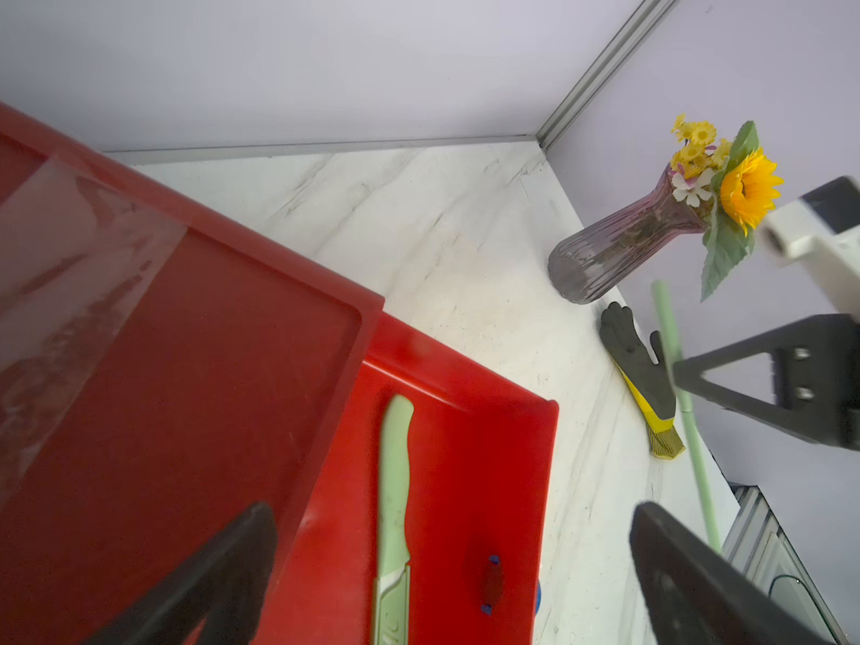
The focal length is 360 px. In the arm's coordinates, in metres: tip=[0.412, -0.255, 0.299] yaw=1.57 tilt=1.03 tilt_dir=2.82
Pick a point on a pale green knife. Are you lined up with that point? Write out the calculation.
Pale green knife: at (392, 547)
Where the gripper would land if lowered vertically: (346, 522)
Offset right in the picture ≈ 0.026 m
Offset up in the picture ≈ -0.012 m
Picture right, in the arm's axes = (cos(yaw), sin(yaw)) = (cos(1.57), sin(1.57)) = (0.001, 1.000)
Picture up, in the arm's axes = (-sin(yaw), cos(yaw)) = (-1.000, 0.001)
Move = offset right × picture right + offset up × picture up = 0.026 × (0.001, 1.000) + (-0.012) × (-1.000, 0.001) = (0.012, 0.026) m
Target = tip + move = (0.412, -0.255) + (0.012, 0.026) = (0.424, -0.229) m
Distance to move = √(0.012² + 0.026²) = 0.029 m
Lined up (within 0.02 m)? 0.029 ≥ 0.02, so no
